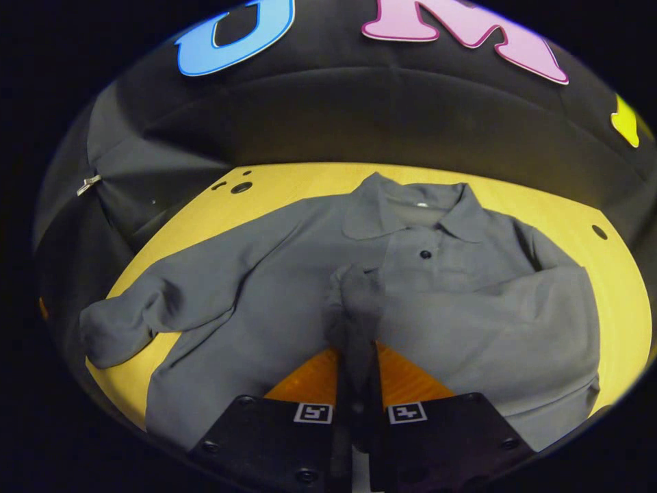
Give me the range from the camera to the spot at pixel (312, 307).
A) 20.1 cm
B) 58.7 cm
C) 11.8 cm
D) 34.3 cm
A)
Give me the range from the camera to the spot at pixel (252, 242).
A) 19.2 cm
B) 29.1 cm
B)
Give me the range from the camera to the spot at pixel (471, 190).
A) 13.9 cm
B) 29.6 cm
B)
Give me the range from the camera to the spot at pixel (454, 314).
A) 17.0 cm
B) 7.0 cm
C) 10.9 cm
D) 26.6 cm
A)
Give me the range from the camera to the spot at pixel (259, 132).
A) 41.9 cm
B) 66.0 cm
A)
Give me the range from the camera to the spot at pixel (232, 106).
A) 49.1 cm
B) 34.7 cm
B)
Tell me how far into the scene the spot at pixel (185, 333) sits, measured from the camera.
A) 18.6 cm
B) 10.0 cm
A)
Give the 3D distance separating the spot at pixel (232, 106) and the spot at pixel (471, 190).
A) 118.8 cm
B) 50.8 cm
C) 77.7 cm
D) 33.2 cm
B)
